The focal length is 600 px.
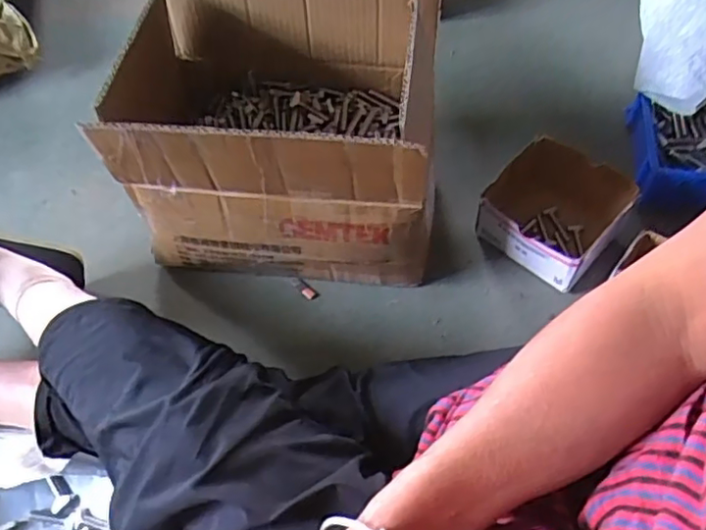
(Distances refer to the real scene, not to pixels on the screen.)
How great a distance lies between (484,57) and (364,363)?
0.574m

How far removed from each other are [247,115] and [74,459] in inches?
17.59

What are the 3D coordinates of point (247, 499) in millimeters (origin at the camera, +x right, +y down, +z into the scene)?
(-65, 144, 373)

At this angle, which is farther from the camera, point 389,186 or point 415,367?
point 389,186

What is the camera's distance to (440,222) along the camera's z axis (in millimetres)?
820

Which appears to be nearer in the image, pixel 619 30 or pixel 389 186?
pixel 389 186

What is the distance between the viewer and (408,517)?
0.318 metres

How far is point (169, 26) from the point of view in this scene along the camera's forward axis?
0.720 metres

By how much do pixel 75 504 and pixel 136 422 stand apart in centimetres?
26.3

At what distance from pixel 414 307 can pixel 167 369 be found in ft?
1.164

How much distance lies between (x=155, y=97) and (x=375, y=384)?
53.2 cm

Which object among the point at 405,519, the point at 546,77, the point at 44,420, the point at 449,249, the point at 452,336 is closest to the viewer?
the point at 405,519

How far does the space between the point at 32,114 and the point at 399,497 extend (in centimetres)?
90.4

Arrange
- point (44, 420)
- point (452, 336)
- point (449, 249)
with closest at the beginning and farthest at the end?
point (44, 420) → point (452, 336) → point (449, 249)

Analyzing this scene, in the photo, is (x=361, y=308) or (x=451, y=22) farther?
(x=451, y=22)

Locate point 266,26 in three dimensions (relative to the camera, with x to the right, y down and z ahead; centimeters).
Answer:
(-10.4, -28.4, 72.5)

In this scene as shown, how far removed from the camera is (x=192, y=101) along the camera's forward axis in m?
0.832

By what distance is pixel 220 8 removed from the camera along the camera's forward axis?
702 mm

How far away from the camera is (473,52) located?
39.45 inches

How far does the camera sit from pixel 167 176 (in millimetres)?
641

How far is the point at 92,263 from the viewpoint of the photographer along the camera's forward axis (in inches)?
32.63

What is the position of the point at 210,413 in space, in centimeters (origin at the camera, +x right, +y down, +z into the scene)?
(-9.8, 10.3, 41.9)

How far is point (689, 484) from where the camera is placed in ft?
0.898
